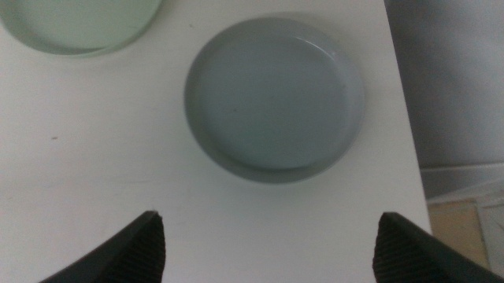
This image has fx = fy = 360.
which direction does the mint green bowl near [79, 23] have to move sideways to be centered in the pic?
Right
Given a maximum jaw aperture of 0.3 m, is the grey bowl near [275, 99] narrow enough to be grasped between the jaws? Yes or no?
Yes
Moving the mint green bowl near [79, 23] toward the grey bowl near [275, 99]: is that a move to the left or to the right in this view?
Right
Starting from the mint green bowl near [79, 23], which way in the image do you go to reach the grey bowl near [275, 99]: up or down?
Down
